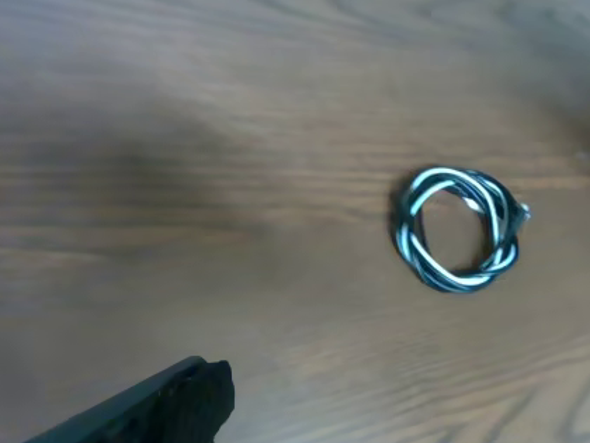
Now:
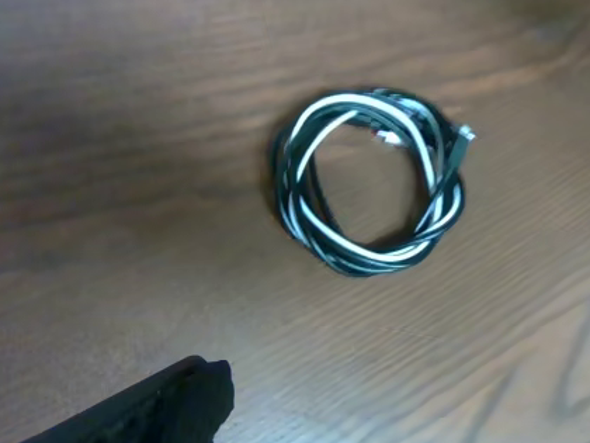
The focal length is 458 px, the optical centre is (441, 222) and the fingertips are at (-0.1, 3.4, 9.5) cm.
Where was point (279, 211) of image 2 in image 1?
[395, 235]
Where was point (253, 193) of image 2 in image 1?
[380, 219]
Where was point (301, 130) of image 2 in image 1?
[419, 185]
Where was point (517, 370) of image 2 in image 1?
[537, 392]
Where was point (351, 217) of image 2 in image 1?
[438, 251]
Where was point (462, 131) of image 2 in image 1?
[524, 208]
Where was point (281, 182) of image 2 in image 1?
[401, 215]
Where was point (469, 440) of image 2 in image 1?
[495, 433]
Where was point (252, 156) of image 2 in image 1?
[382, 196]
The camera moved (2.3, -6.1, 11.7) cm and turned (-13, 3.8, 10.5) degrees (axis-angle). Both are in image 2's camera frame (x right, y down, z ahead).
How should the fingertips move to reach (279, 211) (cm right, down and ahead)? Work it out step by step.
In image 1: (395, 235)
Lens distortion: small
Corrected for the turn = (395, 235) rotated by (13, -3.8, -10.5) degrees = (357, 141)
Parallax in x = 357 - 279 = 78 px
Pixels from centre = 357 - 441 = -84 px
Depth = (focal length * move right - pixels from centre * move ahead) / parallax = (458 * 2.3 - (-84) * 11.7) / 78 = (1053.4 - (-982.8)) / 78 = 2036.2 / 78 = 26.1 cm
Right of the camera = (x - centre x) * depth / focal length = (279 - 441) * 26.1 / 458 = -9.2 cm
Down from the camera = (y - centre y) * depth / focal length = (211 - 222) * 26.1 / 458 = -0.6 cm
From the fingertips = (right, down, depth) - fingertips = (-9.2, -0.6, 26.1) - (-0.1, 3.4, 9.5) = (-9.1, -4.0, 16.6) cm
Is that point where the fingertips would close? no
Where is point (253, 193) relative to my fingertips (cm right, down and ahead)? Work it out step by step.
In image 1: (380, 219)
Lens distortion: small
Corrected for the turn = (380, 219) rotated by (13, -3.8, -10.5) degrees = (338, 128)
Parallax in x = 338 - 253 = 85 px
Pixels from centre = 338 - 441 = -103 px
Depth = (focal length * move right - pixels from centre * move ahead) / parallax = (458 * 2.3 - (-103) * 11.7) / 85 = (1053.4 - (-1205.1)) / 85 = 2258.5 / 85 = 26.6 cm
Right of the camera = (x - centre x) * depth / focal length = (253 - 441) * 26.6 / 458 = -10.9 cm
Down from the camera = (y - centre y) * depth / focal length = (193 - 222) * 26.6 / 458 = -1.7 cm
From the fingertips = (right, down, depth) - fingertips = (-10.9, -1.7, 26.6) - (-0.1, 3.4, 9.5) = (-10.8, -5.1, 17.1) cm
Is that point where the fingertips would close? no
